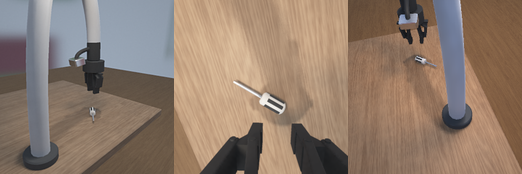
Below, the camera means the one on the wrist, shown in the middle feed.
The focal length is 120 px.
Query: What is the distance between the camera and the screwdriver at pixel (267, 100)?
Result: Roughly 19.1 centimeters from the viewpoint.
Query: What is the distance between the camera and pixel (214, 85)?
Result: Roughly 21.5 centimeters from the viewpoint.
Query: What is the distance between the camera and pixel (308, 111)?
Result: Roughly 21.4 centimeters from the viewpoint.
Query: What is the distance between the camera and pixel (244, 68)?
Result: Roughly 20.6 centimeters from the viewpoint.
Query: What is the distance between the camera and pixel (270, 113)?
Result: Roughly 21.9 centimeters from the viewpoint.
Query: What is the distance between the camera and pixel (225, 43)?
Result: Roughly 19.9 centimeters from the viewpoint.
